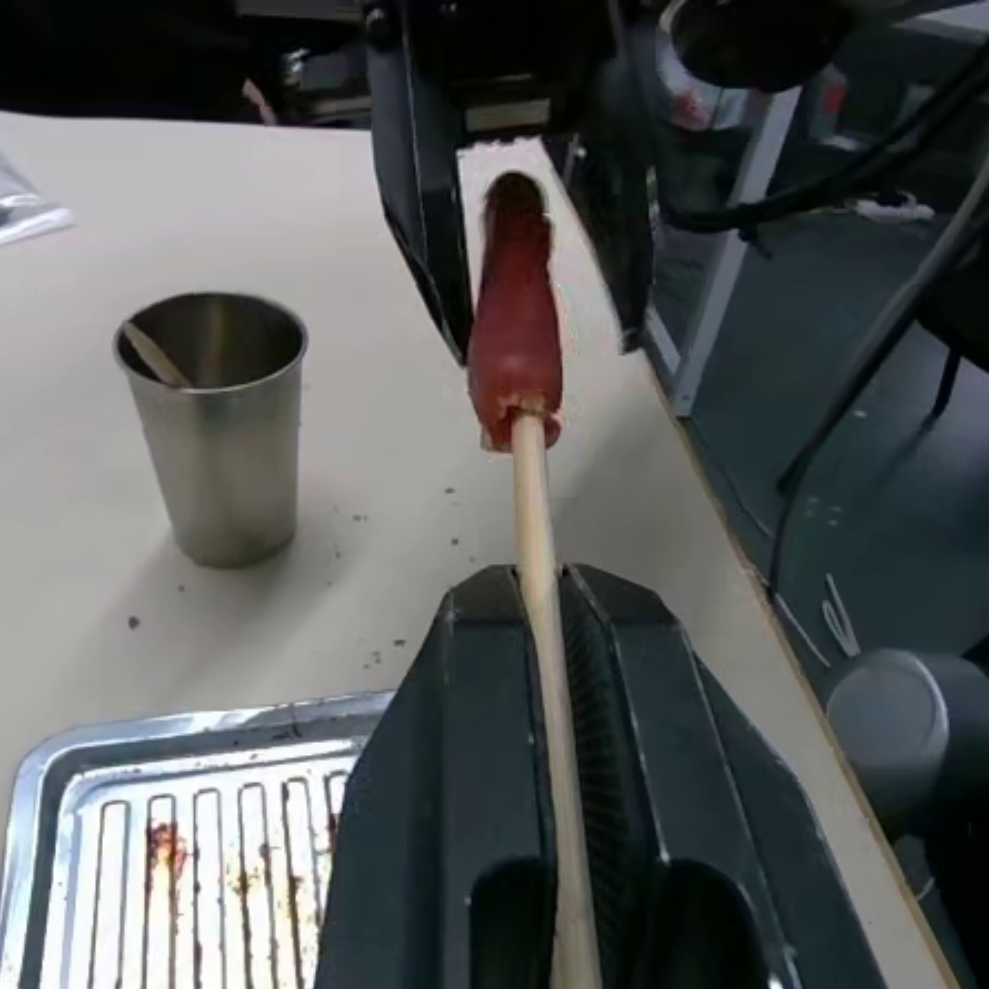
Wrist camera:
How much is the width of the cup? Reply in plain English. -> 5.2 cm
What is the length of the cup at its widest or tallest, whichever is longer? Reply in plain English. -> I make the cup about 9.2 cm.
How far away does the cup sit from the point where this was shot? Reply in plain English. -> Close to 26.9 cm.
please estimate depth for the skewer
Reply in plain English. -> The camera is 9.6 cm from the skewer.
